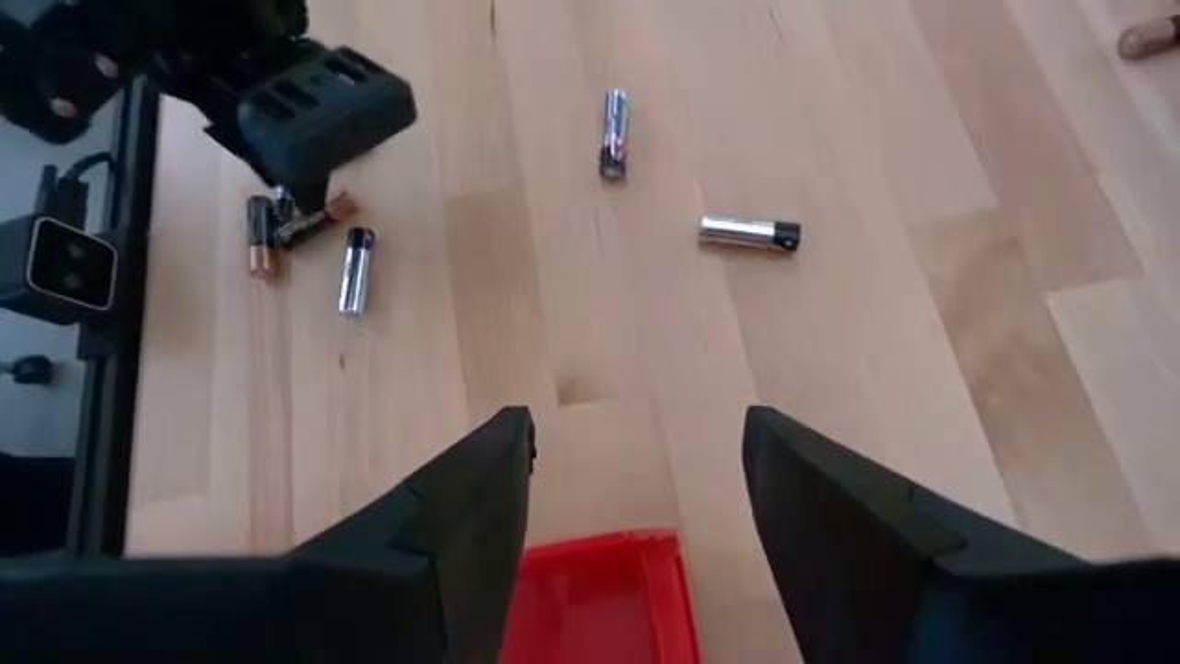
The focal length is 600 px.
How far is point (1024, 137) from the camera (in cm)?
30.6
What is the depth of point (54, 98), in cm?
19.0
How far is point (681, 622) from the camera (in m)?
0.215
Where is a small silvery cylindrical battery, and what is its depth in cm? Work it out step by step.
Location: (362, 238)
Endpoints: (350, 316), (362, 227)
Size in pixels = sqrt((362 - 350)^2 + (316 - 227)^2) = 90 px
Actual size ≈ 5.0 cm
Depth = focal length * actual size / size in pixels = 600 * 5.0 / 90 = 33.3 cm
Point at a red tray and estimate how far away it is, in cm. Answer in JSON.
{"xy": [600, 602], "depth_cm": 26.0}
